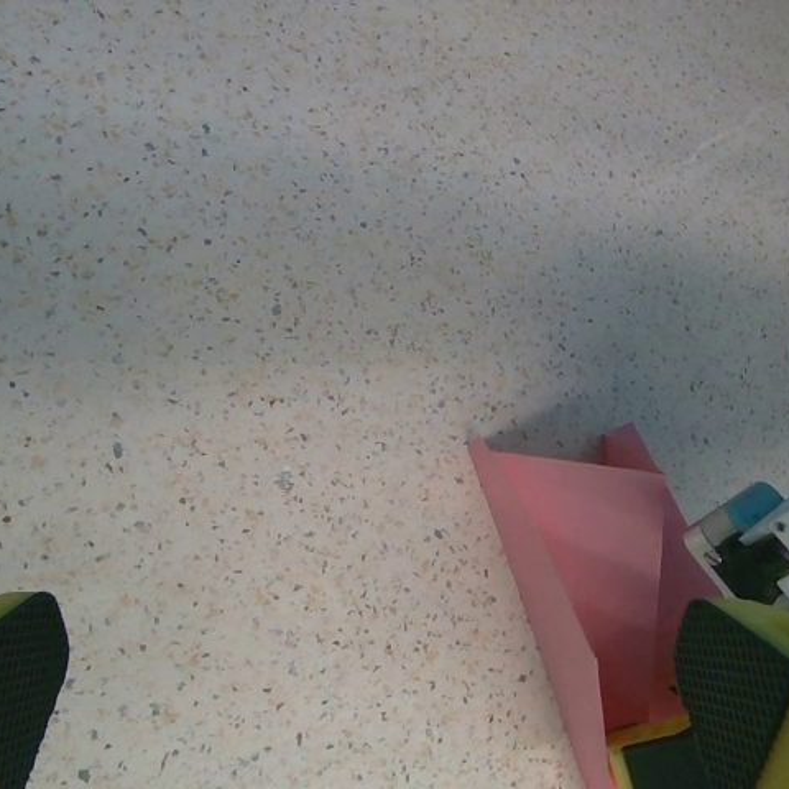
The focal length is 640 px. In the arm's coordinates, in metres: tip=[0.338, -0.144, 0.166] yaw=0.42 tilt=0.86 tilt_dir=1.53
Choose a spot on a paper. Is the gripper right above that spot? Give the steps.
Paper: pixel (607, 574)
Spot straight below the gripper: (172, 595)
Error right in the image ~ 0.190 m
Error up in the image ~ 0.007 m
Image right, in the arm's axes = (cos(yaw), sin(yaw)) = (cos(0.42), sin(0.42)) = (0.913, 0.408)
Image up, in the arm's axes = (-sin(yaw), cos(yaw)) = (-0.408, 0.913)
Move = error right * image right + error up * image up = 0.190 * (0.913, 0.408) + 0.007 * (-0.408, 0.913) = (0.171, 0.084) m
Target = tip + move = (0.338, -0.144) + (0.171, 0.084) = (0.509, -0.060) m
Distance to move = sqrt(0.171**2 + 0.084**2) = 0.191 m
Lined up (within 0.02 m)? 0.191 >= 0.02, so no
